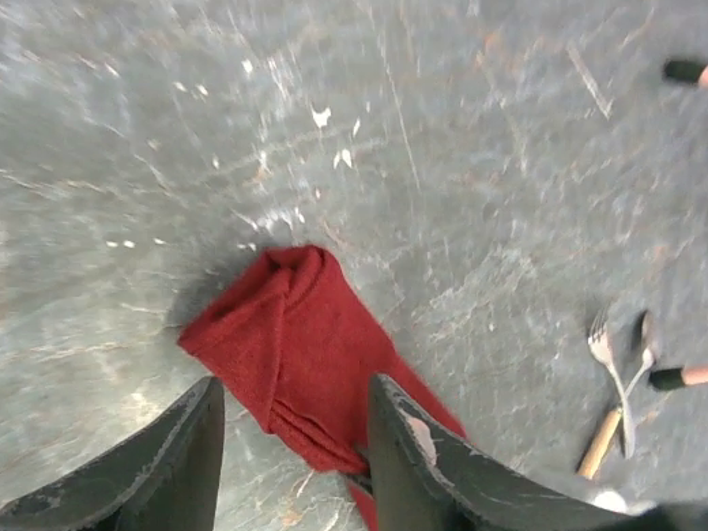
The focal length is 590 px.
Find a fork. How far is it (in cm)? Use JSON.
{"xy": [598, 332], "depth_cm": 45.8}
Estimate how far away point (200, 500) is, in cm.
11.1
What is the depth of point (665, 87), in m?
0.46
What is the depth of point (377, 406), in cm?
12.4
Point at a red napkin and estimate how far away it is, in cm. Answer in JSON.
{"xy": [289, 339], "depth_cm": 29.5}
